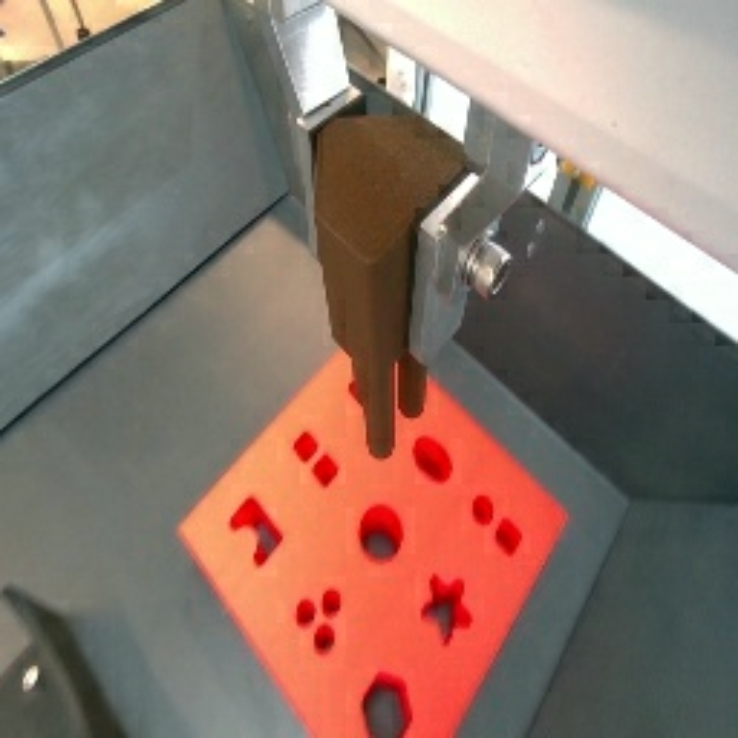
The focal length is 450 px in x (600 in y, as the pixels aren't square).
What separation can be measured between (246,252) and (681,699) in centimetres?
52.5

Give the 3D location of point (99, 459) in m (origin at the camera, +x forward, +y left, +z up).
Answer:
(0.442, 0.259, -0.068)

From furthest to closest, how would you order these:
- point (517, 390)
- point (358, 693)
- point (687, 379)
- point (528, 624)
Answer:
point (517, 390), point (528, 624), point (687, 379), point (358, 693)

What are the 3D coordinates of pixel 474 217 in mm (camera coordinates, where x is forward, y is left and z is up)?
(110, -28, 28)

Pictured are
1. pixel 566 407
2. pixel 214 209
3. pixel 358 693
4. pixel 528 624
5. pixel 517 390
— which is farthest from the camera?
pixel 214 209

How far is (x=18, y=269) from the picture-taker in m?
0.45

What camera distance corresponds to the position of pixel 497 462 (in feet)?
1.30

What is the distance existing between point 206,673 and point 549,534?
0.968 feet

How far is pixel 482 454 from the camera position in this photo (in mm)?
399

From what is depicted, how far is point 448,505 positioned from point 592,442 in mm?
169

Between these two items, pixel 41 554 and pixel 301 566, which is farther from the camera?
pixel 41 554

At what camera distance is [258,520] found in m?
0.40

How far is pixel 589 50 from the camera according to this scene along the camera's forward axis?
2.46 inches

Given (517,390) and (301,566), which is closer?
(301,566)

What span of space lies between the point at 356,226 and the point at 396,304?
0.068ft

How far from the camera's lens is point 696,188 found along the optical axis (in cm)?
6.1

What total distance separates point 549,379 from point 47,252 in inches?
20.56

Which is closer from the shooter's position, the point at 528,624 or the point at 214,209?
the point at 528,624

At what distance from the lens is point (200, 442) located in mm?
453

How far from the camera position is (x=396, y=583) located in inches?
13.81

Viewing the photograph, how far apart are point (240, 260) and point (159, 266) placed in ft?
0.30

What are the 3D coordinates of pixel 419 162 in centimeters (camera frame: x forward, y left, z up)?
(11.8, -1.5, 4.1)

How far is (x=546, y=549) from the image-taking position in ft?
1.20
